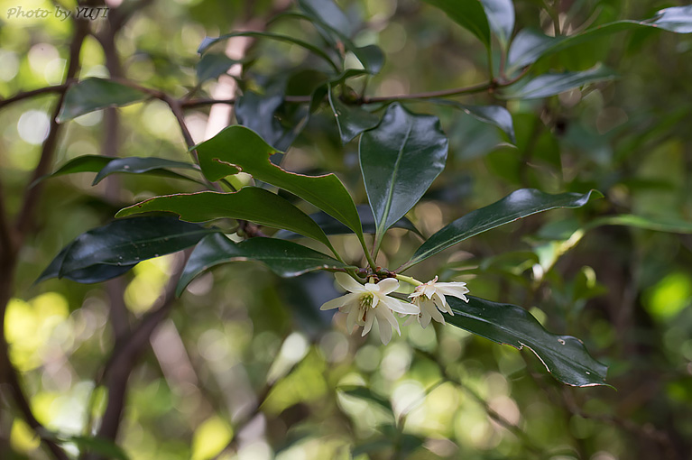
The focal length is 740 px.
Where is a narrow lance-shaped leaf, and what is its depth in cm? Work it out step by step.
Position in the image: (235, 208)
Edges: (121, 210), (323, 232)
Size in the image = √((323 - 121)² + (232 - 210)²) = 203 px
Real size ≈ 6.2 cm
Distance from the camera = focal length × real size / size in the image = 740 × 6.2 / 203 = 22.6 cm
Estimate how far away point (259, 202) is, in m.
0.23
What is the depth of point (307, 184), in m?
0.23
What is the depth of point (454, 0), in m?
0.29
